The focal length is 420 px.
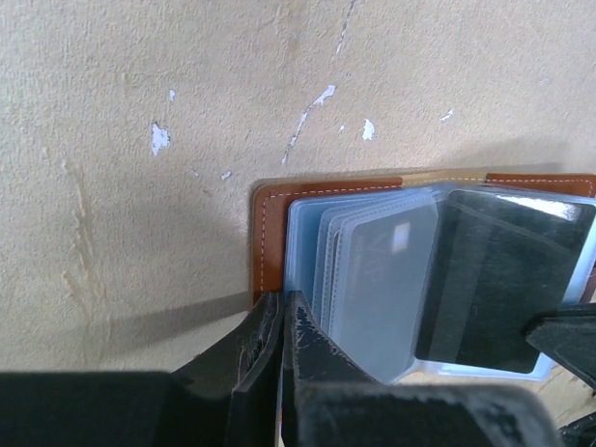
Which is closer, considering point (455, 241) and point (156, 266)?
point (156, 266)

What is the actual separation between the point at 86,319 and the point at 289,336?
6.9cm

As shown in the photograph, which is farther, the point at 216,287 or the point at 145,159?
the point at 216,287

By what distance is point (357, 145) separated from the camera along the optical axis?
0.147 metres

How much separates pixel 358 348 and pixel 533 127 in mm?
126

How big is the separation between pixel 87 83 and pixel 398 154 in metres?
0.105

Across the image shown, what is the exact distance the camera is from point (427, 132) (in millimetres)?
159

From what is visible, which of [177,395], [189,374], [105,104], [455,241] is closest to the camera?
[177,395]

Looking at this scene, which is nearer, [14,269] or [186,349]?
[14,269]

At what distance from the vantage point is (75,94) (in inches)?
4.15

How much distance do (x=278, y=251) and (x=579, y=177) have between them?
0.506 ft

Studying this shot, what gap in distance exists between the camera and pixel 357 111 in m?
0.143

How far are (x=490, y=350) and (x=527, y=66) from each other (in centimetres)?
12.4

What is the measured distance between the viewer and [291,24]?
4.82 inches

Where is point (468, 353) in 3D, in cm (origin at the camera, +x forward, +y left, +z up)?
(18.7, -7.8, -6.0)

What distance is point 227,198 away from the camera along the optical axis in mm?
133

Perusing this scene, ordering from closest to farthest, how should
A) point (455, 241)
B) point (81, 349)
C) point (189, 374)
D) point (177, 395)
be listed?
point (177, 395) → point (189, 374) → point (81, 349) → point (455, 241)

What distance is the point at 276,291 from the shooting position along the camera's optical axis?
0.149m

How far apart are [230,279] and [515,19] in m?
0.146

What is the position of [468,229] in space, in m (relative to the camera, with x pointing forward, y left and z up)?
(0.169, -0.070, -0.002)

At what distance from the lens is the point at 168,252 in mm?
131

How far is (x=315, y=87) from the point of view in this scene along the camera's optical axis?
133mm

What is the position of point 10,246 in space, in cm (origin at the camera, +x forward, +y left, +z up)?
(11.1, 7.6, -0.6)
